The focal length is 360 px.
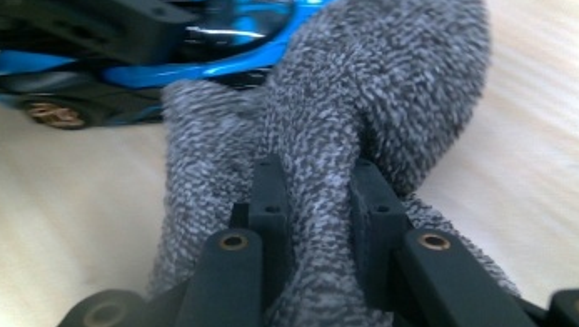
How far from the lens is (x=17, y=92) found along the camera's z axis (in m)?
0.120

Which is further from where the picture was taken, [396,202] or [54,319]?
[54,319]

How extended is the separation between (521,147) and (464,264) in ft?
0.279

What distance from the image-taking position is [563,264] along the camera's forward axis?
0.359ft

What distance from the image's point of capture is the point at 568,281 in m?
0.108

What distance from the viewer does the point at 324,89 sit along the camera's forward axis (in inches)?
3.24

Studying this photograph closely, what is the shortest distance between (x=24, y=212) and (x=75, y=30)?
0.247ft

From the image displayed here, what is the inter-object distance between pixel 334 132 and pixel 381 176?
1.4cm

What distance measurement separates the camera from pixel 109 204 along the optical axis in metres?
0.130

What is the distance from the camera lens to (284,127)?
8.7 centimetres

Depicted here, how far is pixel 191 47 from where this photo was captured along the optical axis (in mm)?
121

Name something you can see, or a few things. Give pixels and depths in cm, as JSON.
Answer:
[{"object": "grey knitted cloth", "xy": [361, 105], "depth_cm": 7.9}]

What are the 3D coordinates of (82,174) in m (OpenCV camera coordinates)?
(-0.079, 0.004, 0.136)

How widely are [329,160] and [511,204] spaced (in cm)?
7.7

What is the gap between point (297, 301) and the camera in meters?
0.068

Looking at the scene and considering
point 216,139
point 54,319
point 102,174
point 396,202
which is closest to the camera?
point 396,202

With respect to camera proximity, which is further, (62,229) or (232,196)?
(62,229)

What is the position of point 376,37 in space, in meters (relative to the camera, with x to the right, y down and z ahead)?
(0.019, -0.028, 0.082)
